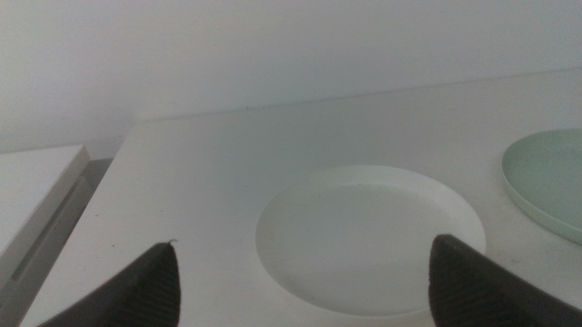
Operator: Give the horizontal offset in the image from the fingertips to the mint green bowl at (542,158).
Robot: 253 mm to the right
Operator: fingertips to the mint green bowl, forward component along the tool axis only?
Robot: 291 mm
